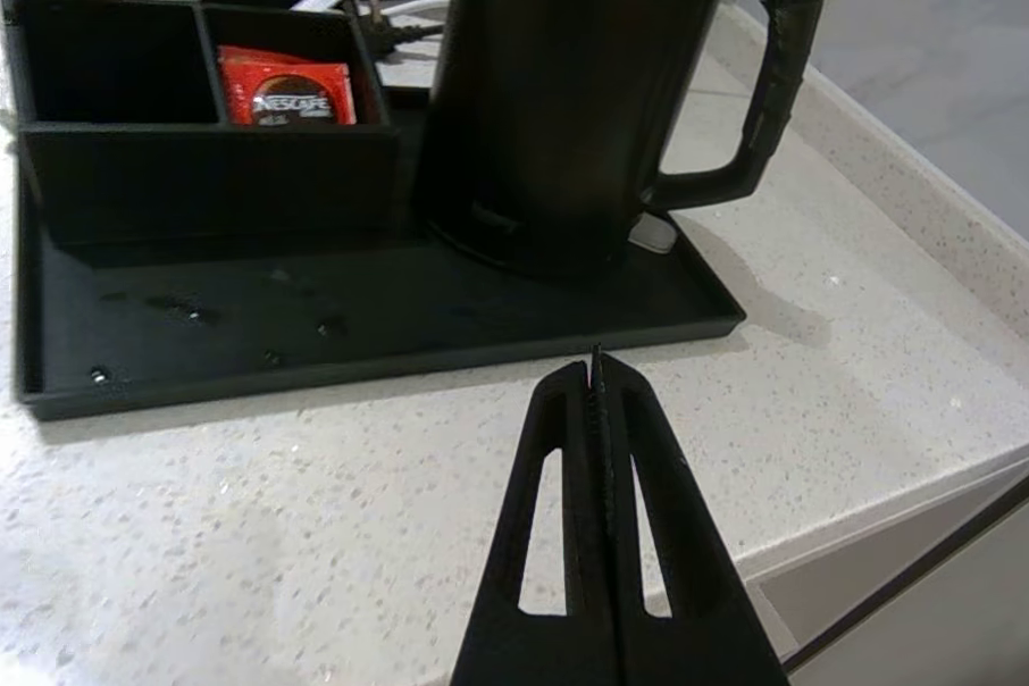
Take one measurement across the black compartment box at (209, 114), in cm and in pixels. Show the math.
Physical span ≈ 15.7 cm
Opposite edges: (18, 124), (386, 105)
Span in the image = √((386 − 18)² + (124 − 105)²) = 368 px
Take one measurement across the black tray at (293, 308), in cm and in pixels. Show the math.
Physical span ≈ 35.0 cm
Opposite edges: (16, 301), (743, 320)
Span in the image = √((743 − 16)² + (320 − 301)²) = 727 px
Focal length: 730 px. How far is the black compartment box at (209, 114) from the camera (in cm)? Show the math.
Distance = focal length × physical span ÷ span in the image = 730 × 15.7 ÷ 368 = 31.1 cm
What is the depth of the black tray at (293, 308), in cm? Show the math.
Distance = focal length × physical span ÷ span in the image = 730 × 35.0 ÷ 727 = 35.1 cm
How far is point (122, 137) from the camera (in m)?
0.303
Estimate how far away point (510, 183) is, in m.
0.369
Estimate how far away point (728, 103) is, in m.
0.652
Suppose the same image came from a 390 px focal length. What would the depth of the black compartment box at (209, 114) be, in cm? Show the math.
Distance = focal length × physical span ÷ span in the image = 390 × 15.7 ÷ 368 = 16.6 cm
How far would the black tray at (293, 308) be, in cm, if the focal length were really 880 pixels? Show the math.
Distance = focal length × physical span ÷ span in the image = 880 × 35.0 ÷ 727 = 42.4 cm
